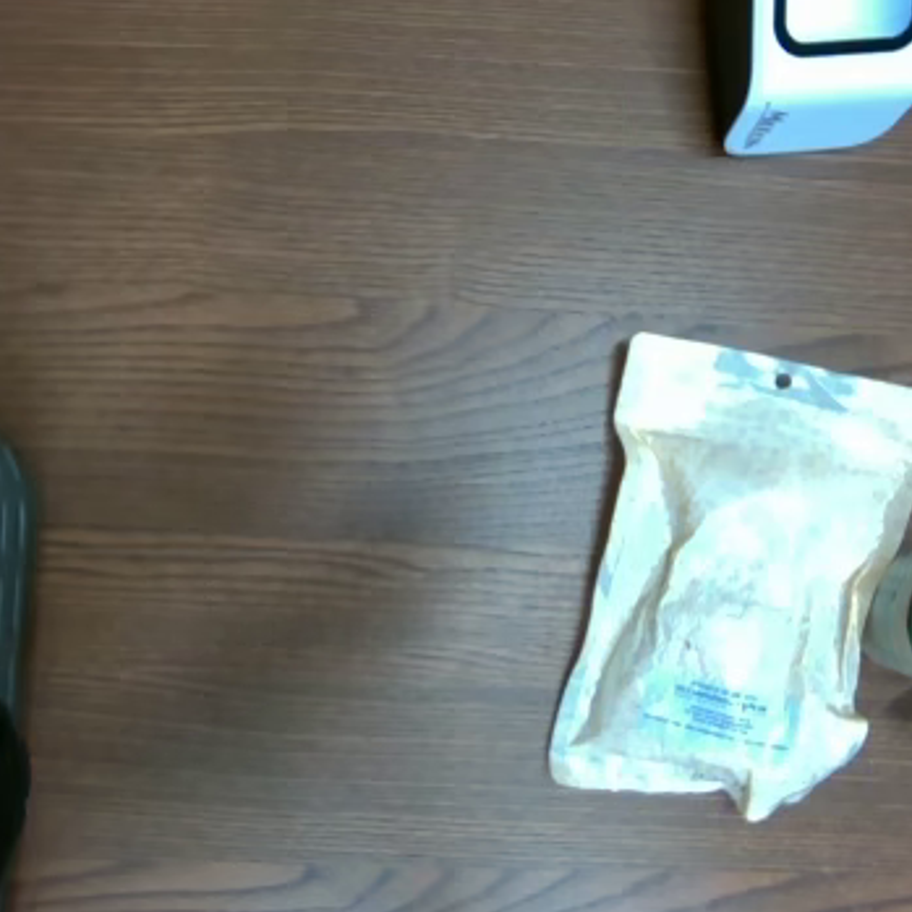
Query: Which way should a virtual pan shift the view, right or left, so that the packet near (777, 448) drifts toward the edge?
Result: left
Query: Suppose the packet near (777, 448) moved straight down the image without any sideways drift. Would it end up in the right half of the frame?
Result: yes
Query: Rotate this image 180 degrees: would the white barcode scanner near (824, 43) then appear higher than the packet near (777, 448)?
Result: no
